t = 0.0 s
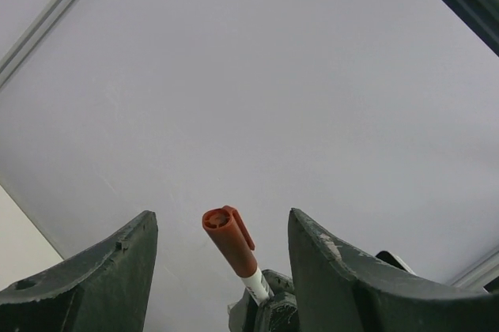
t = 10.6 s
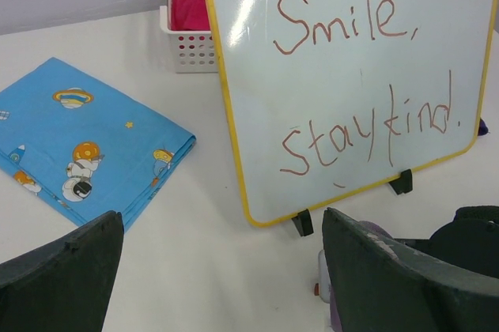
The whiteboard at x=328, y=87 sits 258 millimetres from the gripper's fingertips.
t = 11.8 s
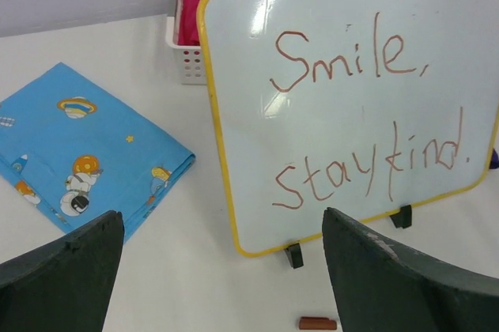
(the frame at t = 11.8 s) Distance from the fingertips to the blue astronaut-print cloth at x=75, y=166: 371 millimetres.
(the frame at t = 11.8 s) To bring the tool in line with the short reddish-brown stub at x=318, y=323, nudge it right.
